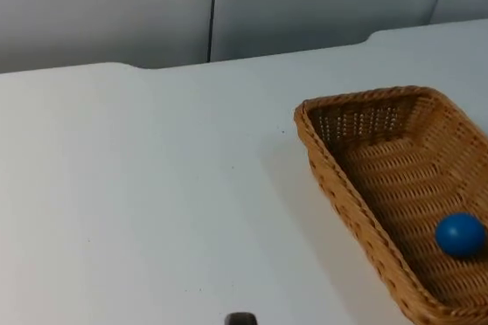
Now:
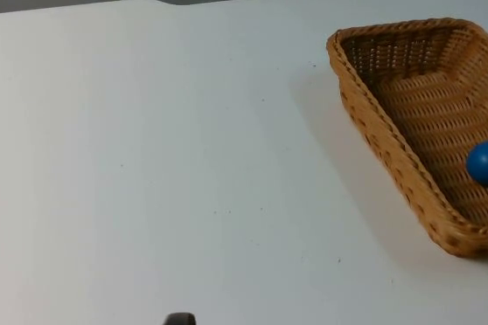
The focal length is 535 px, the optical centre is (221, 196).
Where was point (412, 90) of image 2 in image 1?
[379, 157]
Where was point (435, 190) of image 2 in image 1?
[405, 269]
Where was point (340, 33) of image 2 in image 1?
[307, 103]
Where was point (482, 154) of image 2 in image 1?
[451, 226]
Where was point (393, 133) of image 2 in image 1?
[362, 208]
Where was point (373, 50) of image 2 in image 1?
[340, 118]
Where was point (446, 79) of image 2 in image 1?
[412, 146]
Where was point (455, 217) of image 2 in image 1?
[426, 297]
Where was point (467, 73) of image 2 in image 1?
[432, 140]
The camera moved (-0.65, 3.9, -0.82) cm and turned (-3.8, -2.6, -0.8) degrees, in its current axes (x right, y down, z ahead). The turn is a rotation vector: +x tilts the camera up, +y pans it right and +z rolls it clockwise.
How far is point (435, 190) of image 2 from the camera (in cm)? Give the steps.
Same point in image 1: (405, 269)
Lens distortion: small
Corrected for the turn = (405, 269) rotated by (3.8, 2.6, 0.8) degrees = (430, 237)
Parallax in y = 237 − 190 = 47 px
Pixels from centre = 237 − 196 = 41 px
Depth = (focal length × move down − pixels from centre × move ahead) / parallax = (535 × 3.9 − 41 × (-0.82)) / 47 = (2086.5 − (-33.62)) / 47 = 2120.12 / 47 = 45.1 cm
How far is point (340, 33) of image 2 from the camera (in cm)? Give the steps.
Same point in image 1: (307, 103)
Lens distortion: small
Corrected for the turn = (307, 103) rotated by (3.8, 2.6, 0.8) degrees = (335, 66)
Parallax in y = 66 − 33 = 33 px
Pixels from centre = 66 − 196 = -130 px
Depth = (focal length × move down − pixels from centre × move ahead) / parallax = (535 × 3.9 − (-130) × (-0.82)) / 33 = (2086.5 − 106.6) / 33 = 1979.9 / 33 = 60.0 cm
